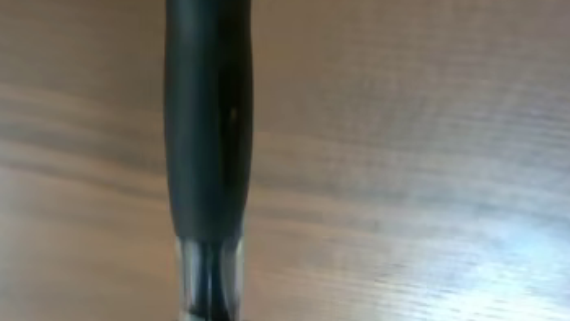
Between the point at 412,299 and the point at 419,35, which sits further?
the point at 412,299

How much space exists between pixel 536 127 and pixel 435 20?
3.9 cm

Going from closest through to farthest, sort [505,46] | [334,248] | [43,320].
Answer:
[505,46] → [334,248] → [43,320]

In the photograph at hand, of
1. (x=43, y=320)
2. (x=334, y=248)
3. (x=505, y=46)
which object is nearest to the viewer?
(x=505, y=46)

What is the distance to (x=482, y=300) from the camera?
0.545 ft

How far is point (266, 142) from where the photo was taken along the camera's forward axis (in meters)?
0.151

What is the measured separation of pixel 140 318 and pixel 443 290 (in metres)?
0.100

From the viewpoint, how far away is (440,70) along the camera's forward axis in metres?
0.140

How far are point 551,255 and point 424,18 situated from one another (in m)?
0.077

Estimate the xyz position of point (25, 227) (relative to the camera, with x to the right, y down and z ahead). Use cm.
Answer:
(-8.8, 2.3, 17.0)

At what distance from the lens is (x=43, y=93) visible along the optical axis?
0.492ft

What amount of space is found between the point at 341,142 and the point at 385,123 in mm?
13

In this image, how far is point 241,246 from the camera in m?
0.163

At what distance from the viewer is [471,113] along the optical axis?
0.144 metres

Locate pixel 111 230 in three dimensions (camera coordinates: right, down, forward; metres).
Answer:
(-0.057, 0.023, 0.167)

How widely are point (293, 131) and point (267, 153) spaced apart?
0.010 metres

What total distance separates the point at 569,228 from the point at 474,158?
0.034 metres

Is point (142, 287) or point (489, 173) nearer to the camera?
point (489, 173)

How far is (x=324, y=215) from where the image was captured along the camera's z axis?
0.522ft

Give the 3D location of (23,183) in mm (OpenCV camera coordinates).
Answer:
(-85, 7, 163)

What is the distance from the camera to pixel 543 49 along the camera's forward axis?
0.448 feet

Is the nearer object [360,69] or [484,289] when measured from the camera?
[360,69]

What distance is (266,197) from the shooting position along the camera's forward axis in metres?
0.158
